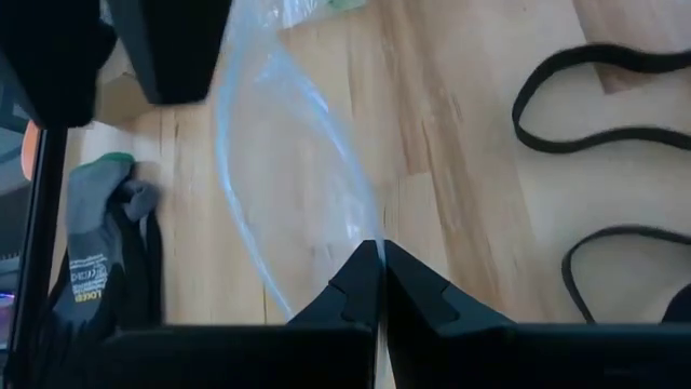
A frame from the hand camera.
[request] What's the z-distance of pixel (x=265, y=258) from the camera?
a. 0.112 m
b. 0.529 m
c. 0.243 m
[reply] c
[request] Distance of pixel (x=300, y=99) relative to pixel (x=334, y=64)?
a. 0.036 m
b. 0.018 m
c. 0.073 m
[reply] a
[request] how far away is pixel (x=334, y=64) from the camera in this shot
a. 0.457 m
b. 0.250 m
c. 0.836 m
d. 1.529 m
[reply] b
[request] Which sits closer to the camera, pixel (x=300, y=99) or pixel (x=422, y=245), in this frame?
a. pixel (x=300, y=99)
b. pixel (x=422, y=245)
[reply] b
[request] Kindly provide the distance between pixel (x=265, y=258) and pixel (x=296, y=29).
a. 0.087 m
b. 0.124 m
c. 0.178 m
d. 0.255 m
[reply] c
[request] Along the viewing direction, how far away is pixel (x=365, y=200)?
a. 0.674 m
b. 0.220 m
c. 0.385 m
[reply] b
[request] please estimate depth for pixel (x=296, y=29)
a. 0.135 m
b. 0.066 m
c. 0.273 m
d. 0.555 m
[reply] c
